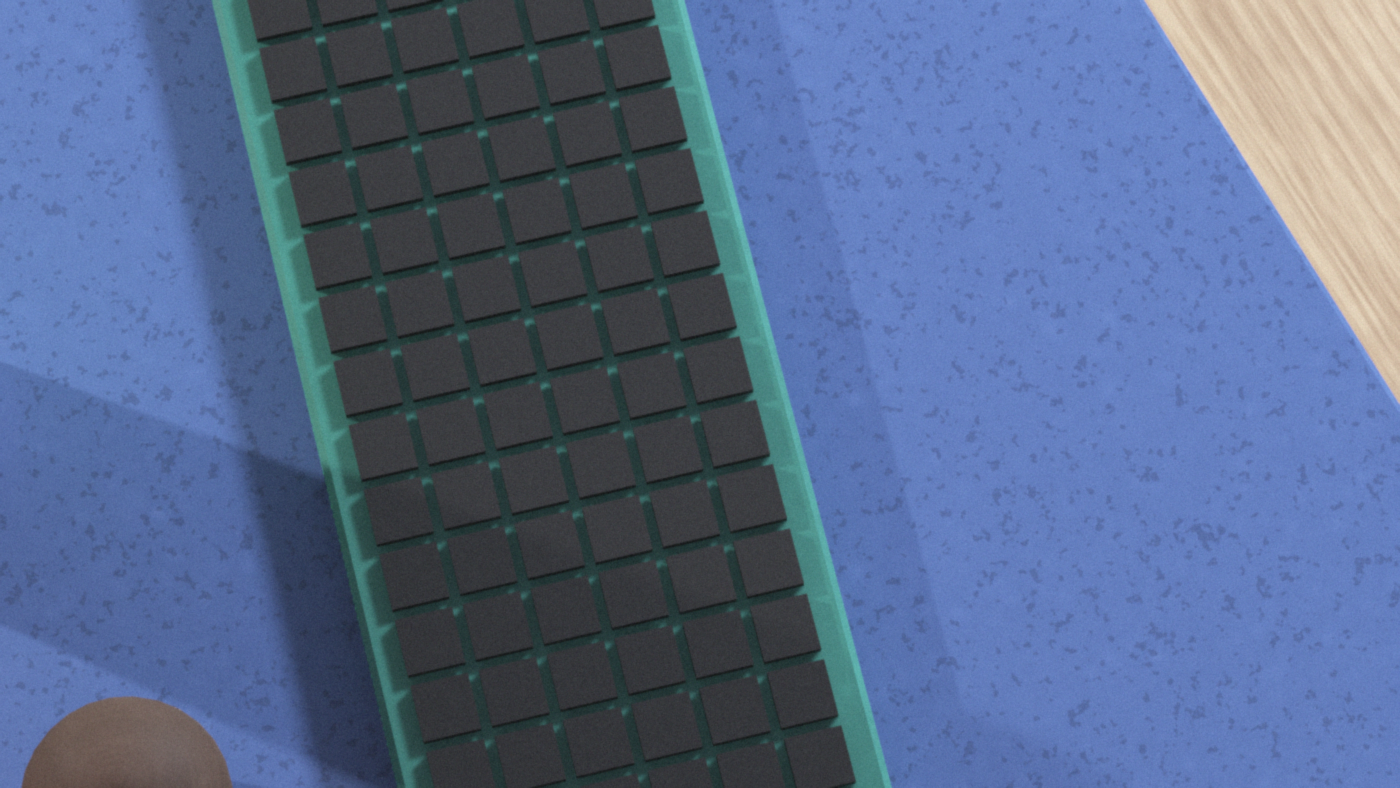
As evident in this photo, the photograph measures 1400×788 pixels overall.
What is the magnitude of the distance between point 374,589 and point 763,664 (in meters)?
0.108

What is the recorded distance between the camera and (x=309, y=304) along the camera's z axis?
145.5cm

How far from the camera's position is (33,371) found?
1.462 m

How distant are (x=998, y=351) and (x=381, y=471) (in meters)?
0.177

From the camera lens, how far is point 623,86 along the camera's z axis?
4.834ft

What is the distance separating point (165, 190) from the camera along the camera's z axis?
1.479m

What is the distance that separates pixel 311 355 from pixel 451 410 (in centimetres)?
4.3

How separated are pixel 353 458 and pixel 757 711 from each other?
0.132 m

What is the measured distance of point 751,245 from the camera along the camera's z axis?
58.19 inches

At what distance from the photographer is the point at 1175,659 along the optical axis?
1445mm

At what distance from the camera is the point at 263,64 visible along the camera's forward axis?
1.473m

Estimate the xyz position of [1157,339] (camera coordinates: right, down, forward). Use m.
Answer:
(0.129, -0.015, 1.472)

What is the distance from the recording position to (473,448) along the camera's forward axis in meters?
1.441

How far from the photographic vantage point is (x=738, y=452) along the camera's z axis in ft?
4.731

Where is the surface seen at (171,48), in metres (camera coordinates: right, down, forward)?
(-0.150, -0.098, 1.492)

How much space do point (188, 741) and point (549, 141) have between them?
20.7cm

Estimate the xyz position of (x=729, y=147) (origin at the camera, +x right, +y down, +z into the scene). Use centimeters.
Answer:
(0.8, -7.0, 148.7)

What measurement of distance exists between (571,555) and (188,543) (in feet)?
0.353
